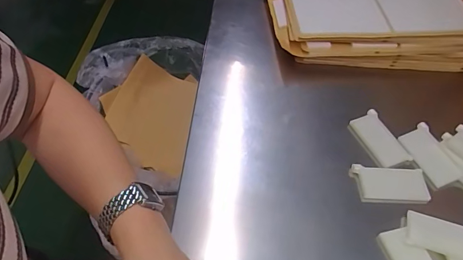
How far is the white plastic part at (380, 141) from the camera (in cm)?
44.6
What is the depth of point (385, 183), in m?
0.41
